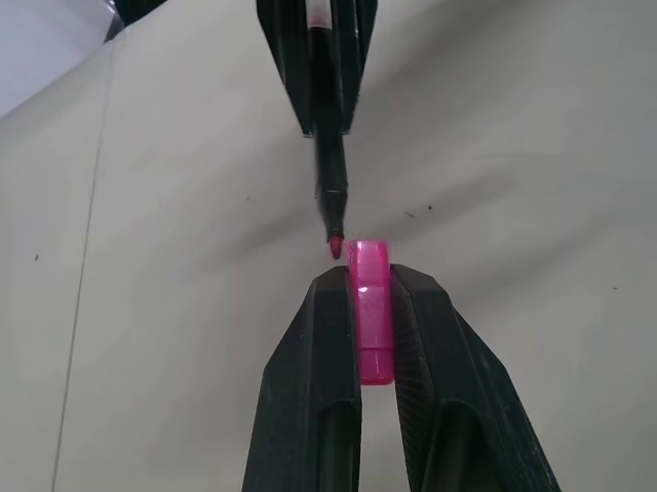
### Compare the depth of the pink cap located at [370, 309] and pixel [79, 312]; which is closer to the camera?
the pink cap located at [370, 309]

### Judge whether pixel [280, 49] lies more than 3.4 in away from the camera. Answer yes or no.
yes

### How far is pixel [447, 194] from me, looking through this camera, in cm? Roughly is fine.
around 19 cm

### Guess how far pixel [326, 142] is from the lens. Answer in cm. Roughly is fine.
around 12 cm

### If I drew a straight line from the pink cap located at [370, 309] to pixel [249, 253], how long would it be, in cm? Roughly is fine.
around 15 cm

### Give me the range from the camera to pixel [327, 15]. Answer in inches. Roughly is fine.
around 5 in

